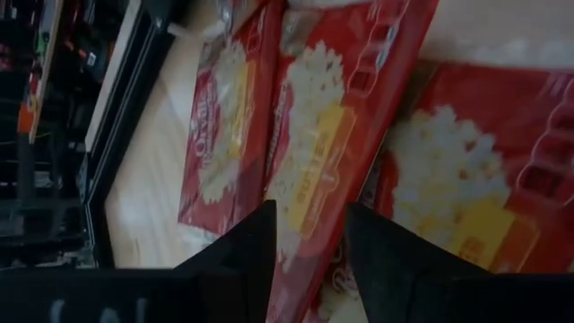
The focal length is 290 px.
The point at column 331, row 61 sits 14.5cm from the camera.
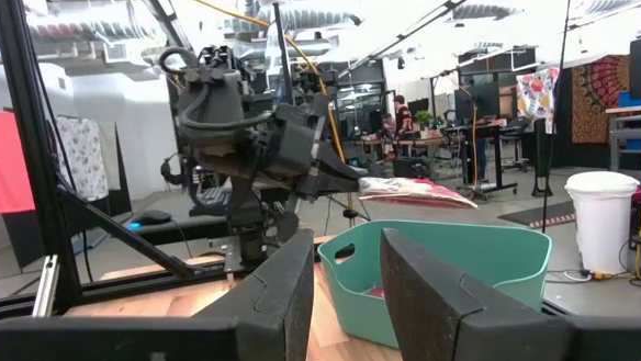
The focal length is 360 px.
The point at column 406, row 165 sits 452.8cm from the camera.
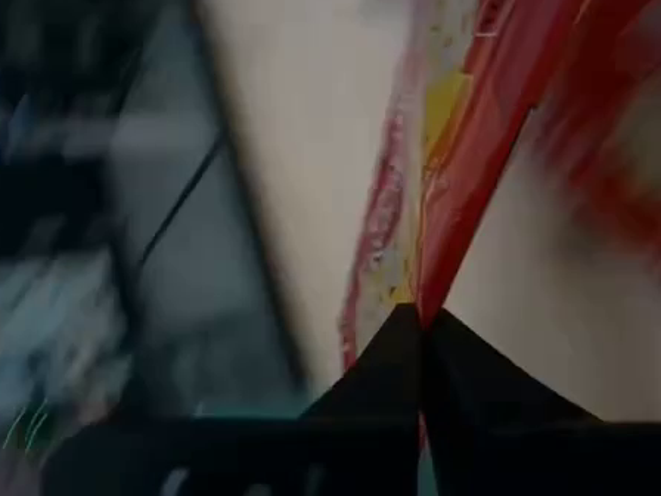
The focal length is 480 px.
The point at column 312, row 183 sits 34.3cm from the camera.
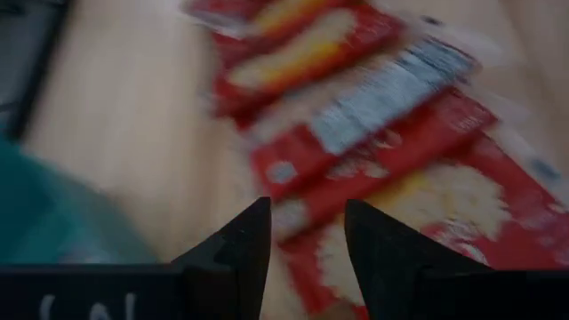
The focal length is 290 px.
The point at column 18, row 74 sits 38.9cm from the camera.
